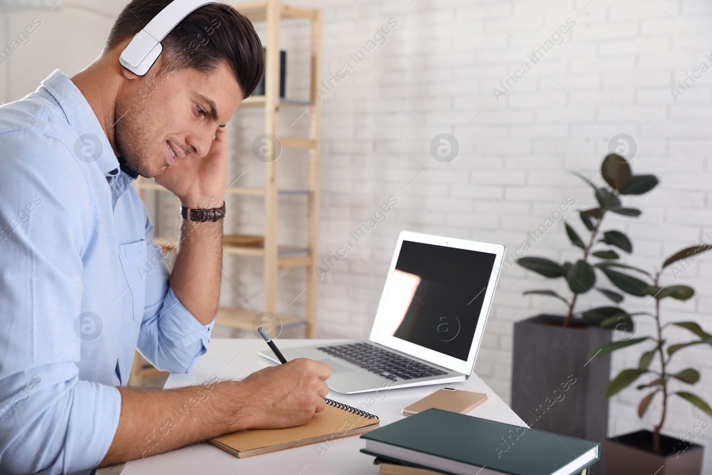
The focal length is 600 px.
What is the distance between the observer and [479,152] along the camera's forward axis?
283 centimetres

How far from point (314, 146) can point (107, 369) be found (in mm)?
2262

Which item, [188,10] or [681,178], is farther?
[681,178]

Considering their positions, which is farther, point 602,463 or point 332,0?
point 332,0

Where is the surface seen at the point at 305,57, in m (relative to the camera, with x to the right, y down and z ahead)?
(-0.29, -1.01, 3.36)

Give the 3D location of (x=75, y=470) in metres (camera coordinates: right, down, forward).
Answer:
(-0.37, 0.31, 0.79)

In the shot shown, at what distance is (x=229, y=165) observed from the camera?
3.62 m

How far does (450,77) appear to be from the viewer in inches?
114

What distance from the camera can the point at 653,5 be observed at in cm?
237

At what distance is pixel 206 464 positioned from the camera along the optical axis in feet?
2.70

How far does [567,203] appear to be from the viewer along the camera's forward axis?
260 cm

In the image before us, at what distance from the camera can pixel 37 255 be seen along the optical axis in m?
0.79

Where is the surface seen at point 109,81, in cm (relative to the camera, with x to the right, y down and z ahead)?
(-44, -28, 106)

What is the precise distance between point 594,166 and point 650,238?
371 millimetres

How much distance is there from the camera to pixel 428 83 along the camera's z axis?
2.97 m

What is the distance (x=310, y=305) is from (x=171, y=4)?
237 cm

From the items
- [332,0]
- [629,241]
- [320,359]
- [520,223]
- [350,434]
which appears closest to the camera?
[350,434]

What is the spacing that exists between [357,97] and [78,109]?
234 centimetres

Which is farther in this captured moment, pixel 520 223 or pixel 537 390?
pixel 520 223

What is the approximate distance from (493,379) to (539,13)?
167 centimetres

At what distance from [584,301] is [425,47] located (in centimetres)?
143

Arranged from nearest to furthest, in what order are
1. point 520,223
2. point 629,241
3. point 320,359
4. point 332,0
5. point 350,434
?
point 350,434 → point 320,359 → point 629,241 → point 520,223 → point 332,0

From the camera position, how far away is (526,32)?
8.73ft
